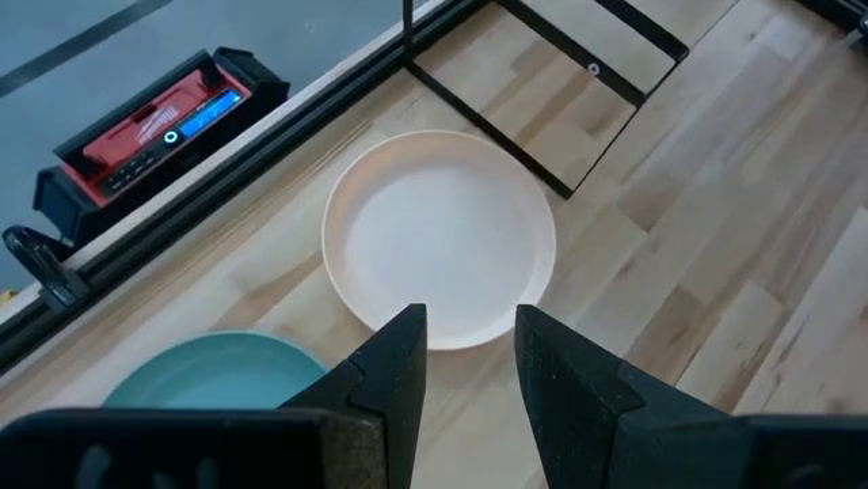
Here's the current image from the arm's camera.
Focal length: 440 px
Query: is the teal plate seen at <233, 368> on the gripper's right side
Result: No.
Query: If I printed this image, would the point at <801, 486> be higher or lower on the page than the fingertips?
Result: Lower.
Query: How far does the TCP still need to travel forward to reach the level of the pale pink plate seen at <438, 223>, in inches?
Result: 10.3
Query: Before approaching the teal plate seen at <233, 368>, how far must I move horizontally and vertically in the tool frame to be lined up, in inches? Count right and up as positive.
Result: [-6.2, -5.3]
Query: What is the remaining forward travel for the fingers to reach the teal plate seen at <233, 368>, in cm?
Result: 17.1
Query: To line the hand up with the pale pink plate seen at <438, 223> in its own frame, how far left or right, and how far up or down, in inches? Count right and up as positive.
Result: [-0.4, -2.1]
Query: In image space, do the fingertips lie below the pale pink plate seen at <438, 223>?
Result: Yes.
